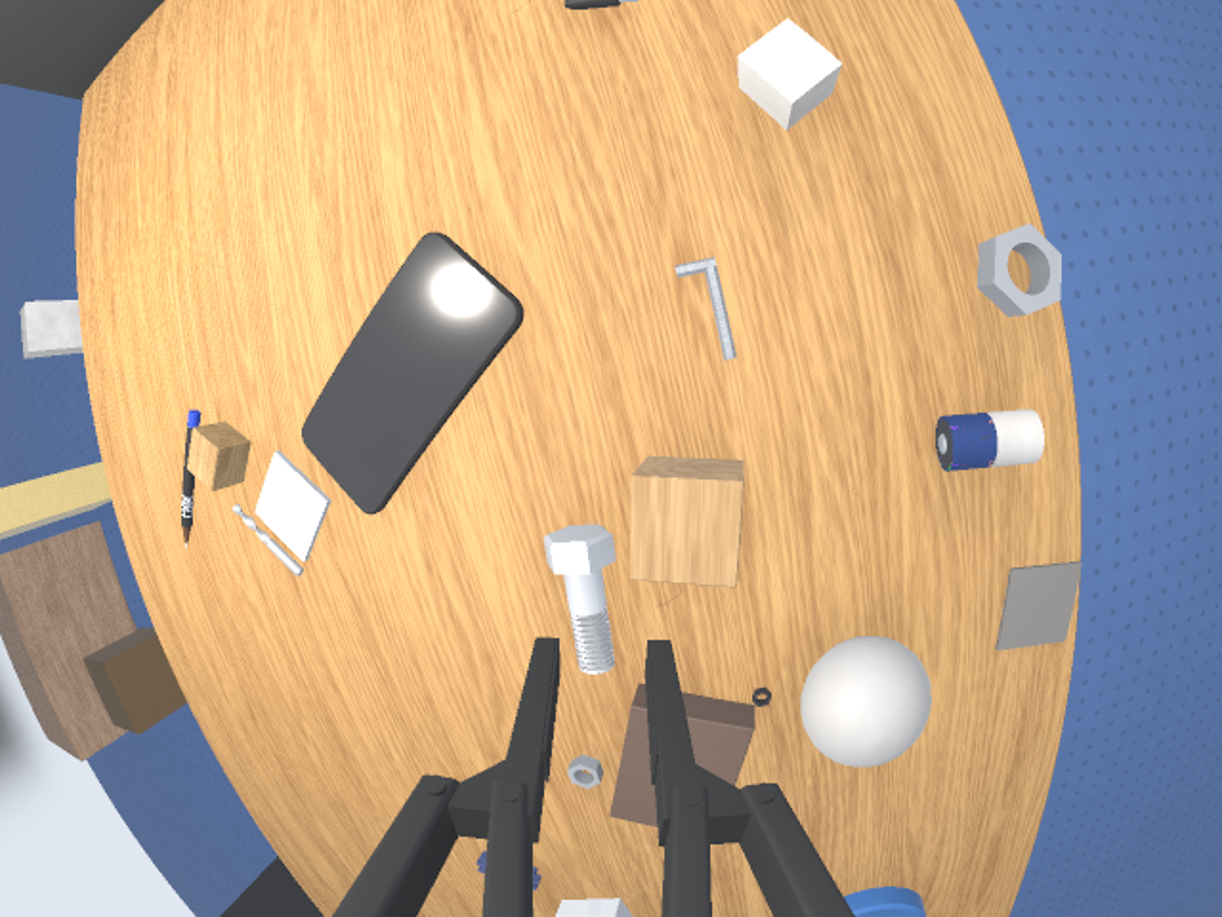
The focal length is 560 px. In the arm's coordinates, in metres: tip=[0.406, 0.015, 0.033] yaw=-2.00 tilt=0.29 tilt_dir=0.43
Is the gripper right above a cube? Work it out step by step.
Cube: pixel (686, 520)
Going straight down, the gripper lands at: (653, 545)
Error right in the picture ≈ 0.013 m
Error up in the picture ≈ 0.013 m
Picture right, in the arm's axes = (cos(yaw), sin(yaw)) = (cos(-2.00), sin(-2.00)) = (-0.416, -0.909)
Picture up, in the arm's axes = (-sin(yaw), cos(yaw)) = (0.909, -0.416)
Move = error right × picture right + error up × picture up = 0.013 × (-0.416, -0.909) + 0.013 × (0.909, -0.416) = (0.006, -0.017) m
New position = tip + move = (0.406, 0.015) + (0.006, -0.017) = (0.412, -0.002) m
Distance to move = √(0.006² + (-0.017)²) = 0.018 m
Lined up (within 0.02 m)? 0.018 < 0.02, so yes
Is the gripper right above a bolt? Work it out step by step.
Bolt: pixel (585, 589)
Going straight down, the gripper lands at: (653, 545)
Error right in the picture ≈ -0.035 m
Error up in the picture ≈ -0.034 m
Picture right, in the arm's axes = (cos(yaw), sin(yaw)) = (cos(-2.00), sin(-2.00)) = (-0.416, -0.909)
Picture up, in the arm's axes = (-sin(yaw), cos(yaw)) = (0.909, -0.416)
Move = error right × picture right + error up × picture up = -0.035 × (-0.416, -0.909) + (-0.034) × (0.909, -0.416) = (-0.016, 0.046) m
New position = tip + move = (0.406, 0.015) + (-0.016, 0.046) = (0.390, 0.061) m
Distance to move = √((-0.016)² + 0.046²) = 0.049 m
Lined up (within 0.02 m)? 0.049 ≥ 0.02, so no
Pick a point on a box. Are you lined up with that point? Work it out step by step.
Box: pixel (711, 742)
Going straight down, the gripper lands at: (653, 545)
Error right in the picture ≈ 0.035 m
Error up in the picture ≈ -0.119 m
Picture right, in the arm's axes = (cos(yaw), sin(yaw)) = (cos(-2.00), sin(-2.00)) = (-0.416, -0.909)
Picture up, in the arm's axes = (-sin(yaw), cos(yaw)) = (0.909, -0.416)
Move = error right × picture right + error up × picture up = 0.035 × (-0.416, -0.909) + (-0.119) × (0.909, -0.416) = (-0.123, 0.018) m
New position = tip + move = (0.406, 0.015) + (-0.123, 0.018) = (0.283, 0.033) m
Distance to move = √((-0.123)² + 0.018²) = 0.124 m
Lined up (within 0.02 m)? 0.124 ≥ 0.02, so no
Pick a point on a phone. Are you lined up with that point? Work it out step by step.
Phone: pixel (409, 369)
Going straight down, the gripper lands at: (653, 545)
Error right in the picture ≈ -0.140 m
Error up in the picture ≈ 0.070 m
Picture right, in the arm's axes = (cos(yaw), sin(yaw)) = (cos(-2.00), sin(-2.00)) = (-0.416, -0.909)
Picture up, in the arm's axes = (-sin(yaw), cos(yaw)) = (0.909, -0.416)
Move = error right × picture right + error up × picture up = -0.140 × (-0.416, -0.909) + 0.070 × (0.909, -0.416) = (0.122, 0.098) m
New position = tip + move = (0.406, 0.015) + (0.122, 0.098) = (0.528, 0.113) m
Distance to move = √(0.122² + 0.098²) = 0.156 m
Lined up (within 0.02 m)? 0.156 ≥ 0.02, so no
